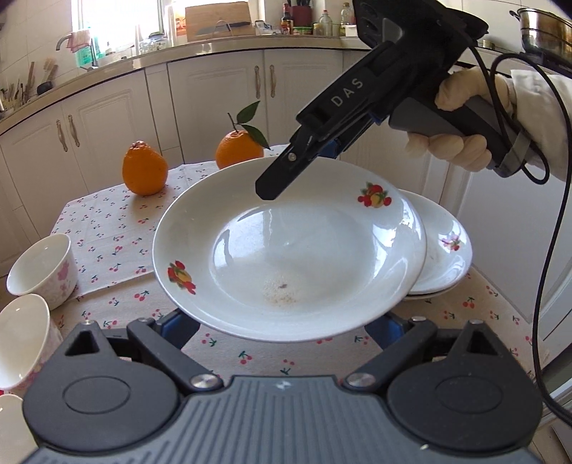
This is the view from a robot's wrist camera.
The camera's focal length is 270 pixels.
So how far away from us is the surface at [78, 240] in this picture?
Depth: 12.9 inches.

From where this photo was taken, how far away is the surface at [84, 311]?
Approximately 9.0 inches.

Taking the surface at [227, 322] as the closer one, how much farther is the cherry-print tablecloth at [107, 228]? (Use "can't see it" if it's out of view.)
9.1 inches behind.

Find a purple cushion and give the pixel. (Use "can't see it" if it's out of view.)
can't see it

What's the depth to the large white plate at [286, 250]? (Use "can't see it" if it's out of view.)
Roughly 7.2 inches.

